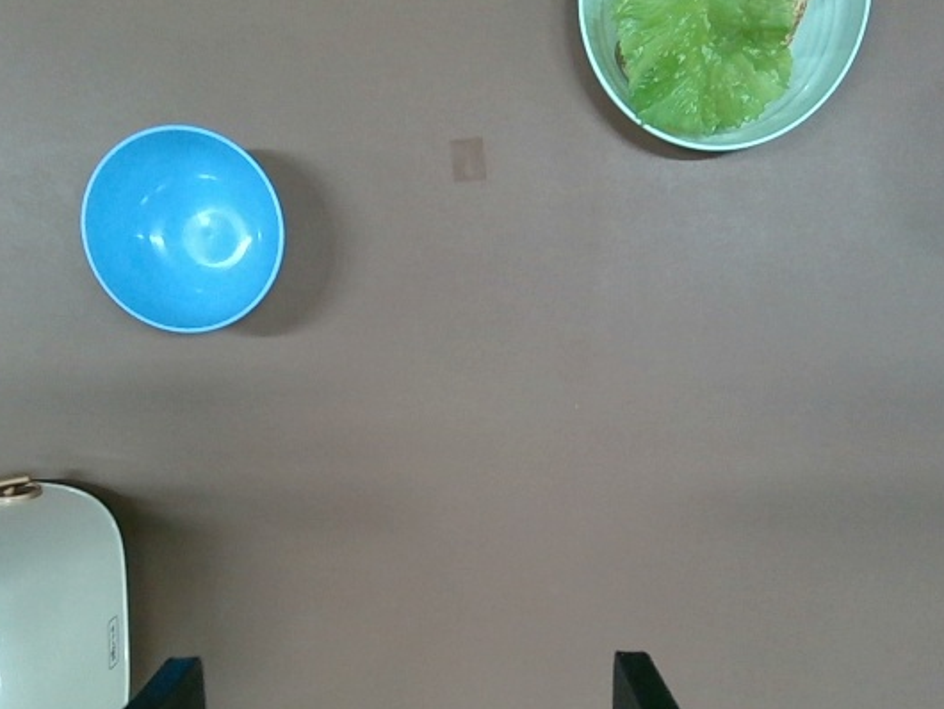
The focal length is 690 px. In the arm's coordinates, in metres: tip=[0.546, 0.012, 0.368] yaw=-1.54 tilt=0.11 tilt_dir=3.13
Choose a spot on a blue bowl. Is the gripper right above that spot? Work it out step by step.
Blue bowl: at (184, 221)
Where the gripper would land: (444, 391)
Error right in the image ≈ -0.185 m
Error up in the image ≈ 0.130 m
Image right, in the arm's axes = (cos(yaw), sin(yaw)) = (cos(-1.54), sin(-1.54)) = (0.031, -1.000)
Image up, in the arm's axes = (-sin(yaw), cos(yaw)) = (1.000, 0.031)
Move = error right * image right + error up * image up = -0.185 * (0.031, -1.000) + 0.130 * (1.000, 0.031) = (0.124, 0.189) m
Target = tip + move = (0.546, 0.012) + (0.124, 0.189) = (0.670, 0.201) m
Distance to move = sqrt(0.124^2 + 0.189^2) = 0.226 m
Lined up (within 0.02 m)? 0.226 >= 0.02, so no
